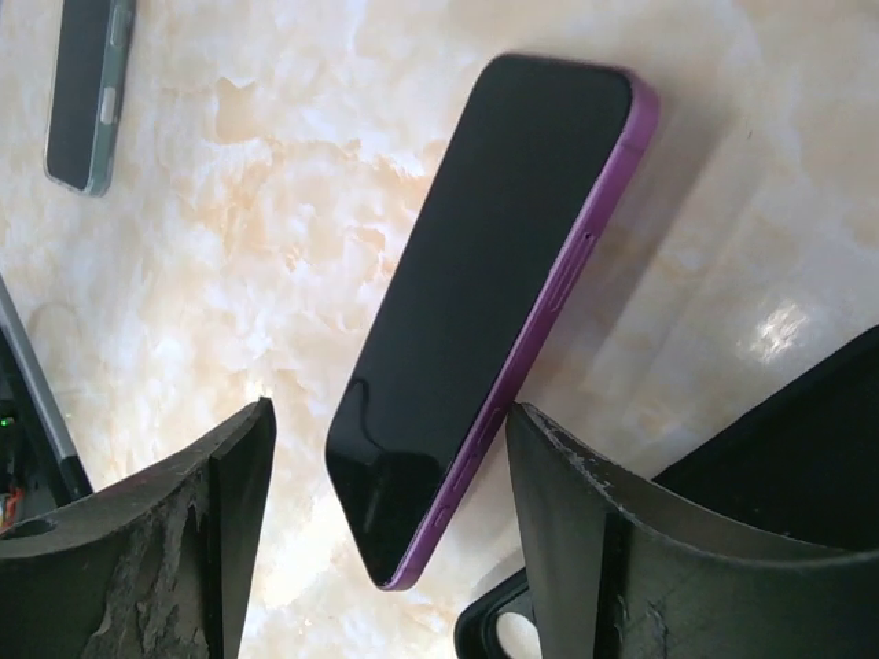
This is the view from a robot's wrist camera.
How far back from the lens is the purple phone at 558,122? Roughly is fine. approximately 14 centimetres
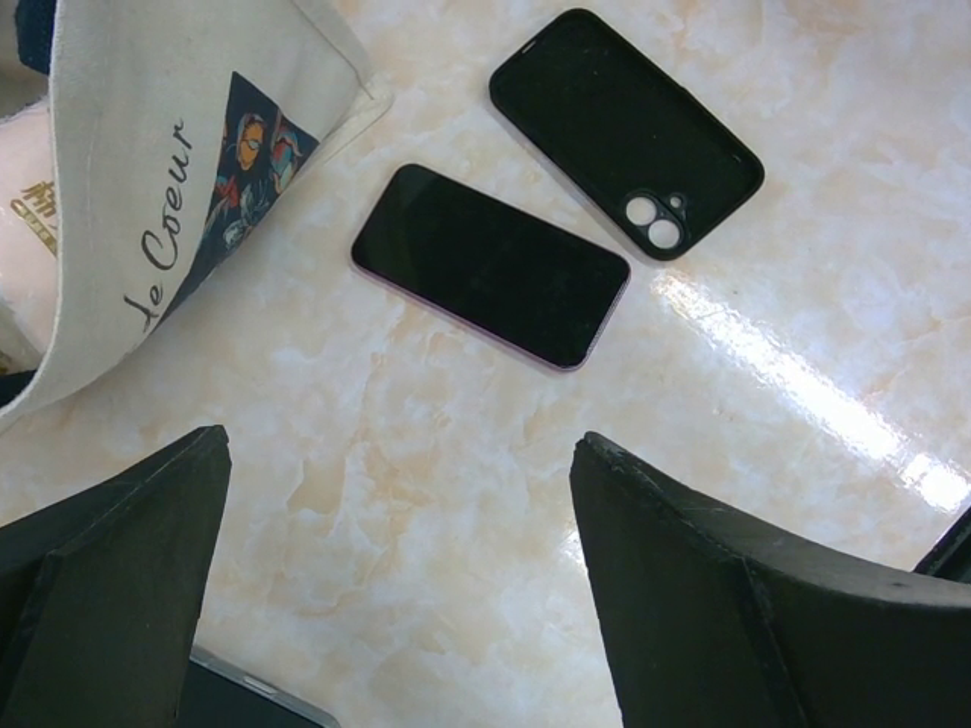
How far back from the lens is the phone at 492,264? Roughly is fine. approximately 37 centimetres
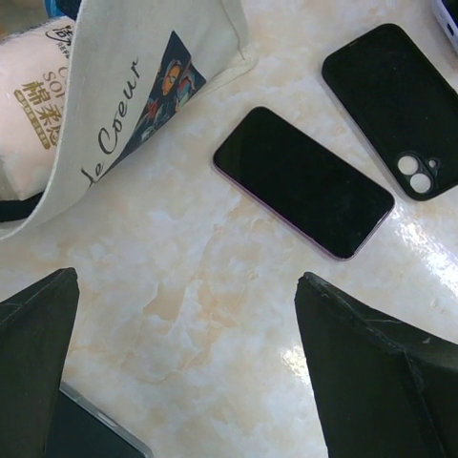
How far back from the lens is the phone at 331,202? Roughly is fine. approximately 34 centimetres
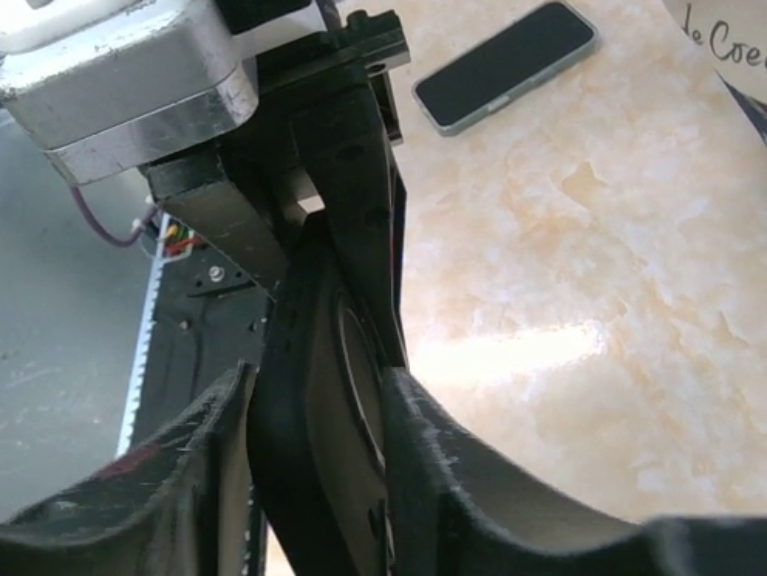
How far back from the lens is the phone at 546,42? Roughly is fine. approximately 56 centimetres
